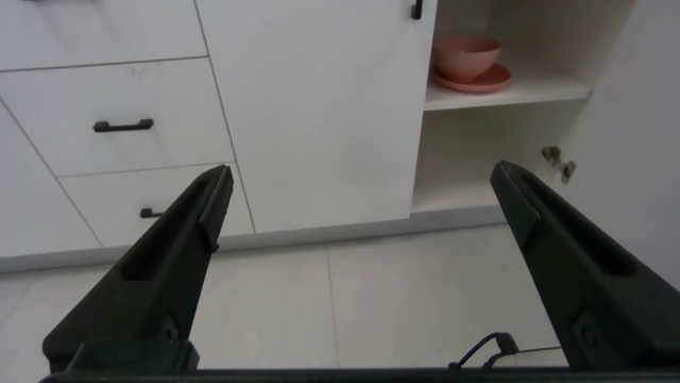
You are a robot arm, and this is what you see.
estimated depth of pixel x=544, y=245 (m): 0.10
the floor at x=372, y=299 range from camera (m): 0.85
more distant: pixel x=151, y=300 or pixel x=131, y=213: pixel x=131, y=213
